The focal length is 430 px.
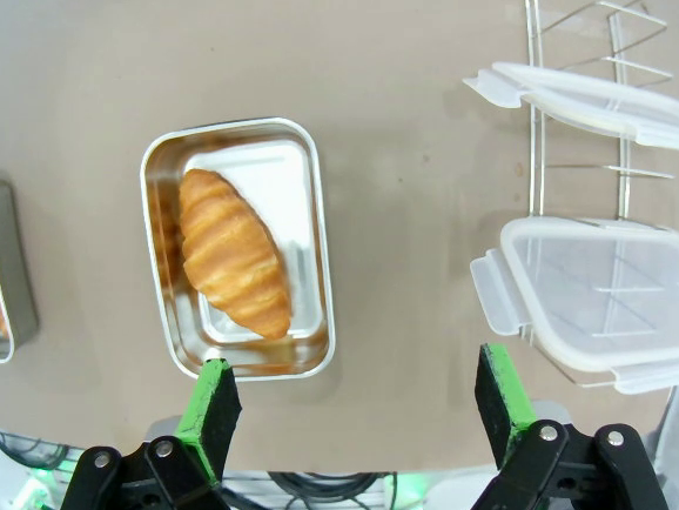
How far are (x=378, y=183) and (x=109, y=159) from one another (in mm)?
231

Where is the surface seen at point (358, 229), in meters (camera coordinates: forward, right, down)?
(0.336, 0.015, -0.020)

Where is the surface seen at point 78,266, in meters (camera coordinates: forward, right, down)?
(0.349, -0.244, 0.009)

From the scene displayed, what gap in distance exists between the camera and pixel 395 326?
0.35 meters

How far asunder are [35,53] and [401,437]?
51.6 centimetres

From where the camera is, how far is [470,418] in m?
0.37

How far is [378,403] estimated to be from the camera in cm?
36.7

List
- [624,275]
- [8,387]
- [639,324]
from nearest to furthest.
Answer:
[639,324], [624,275], [8,387]

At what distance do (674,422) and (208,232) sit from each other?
5.968ft

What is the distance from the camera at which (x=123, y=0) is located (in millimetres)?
299

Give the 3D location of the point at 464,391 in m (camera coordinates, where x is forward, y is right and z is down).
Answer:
(0.363, 0.113, 0.124)

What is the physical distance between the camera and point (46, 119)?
322 mm

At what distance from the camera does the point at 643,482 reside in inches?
2.55

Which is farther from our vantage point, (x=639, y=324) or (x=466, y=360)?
(x=466, y=360)

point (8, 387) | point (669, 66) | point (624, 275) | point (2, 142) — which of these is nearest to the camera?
point (624, 275)

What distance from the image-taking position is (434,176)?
0.33 meters

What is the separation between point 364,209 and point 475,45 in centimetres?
16.3

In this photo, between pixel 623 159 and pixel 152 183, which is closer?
pixel 152 183

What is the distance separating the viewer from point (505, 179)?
32.5cm

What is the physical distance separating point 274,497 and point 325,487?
85 millimetres

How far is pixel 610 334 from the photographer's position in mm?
220

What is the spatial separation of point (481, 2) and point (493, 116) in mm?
99
